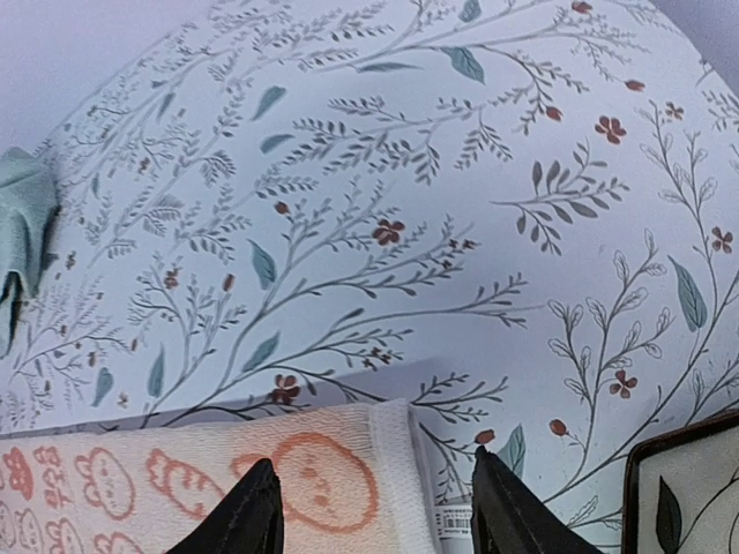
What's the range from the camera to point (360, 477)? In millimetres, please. 144 millimetres
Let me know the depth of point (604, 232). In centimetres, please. 15.5 centimetres
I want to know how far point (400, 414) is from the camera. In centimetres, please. 14.3 centimetres
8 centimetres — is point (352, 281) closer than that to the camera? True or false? false
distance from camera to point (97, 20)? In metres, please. 0.279 metres
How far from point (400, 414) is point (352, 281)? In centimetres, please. 6.8 centimetres
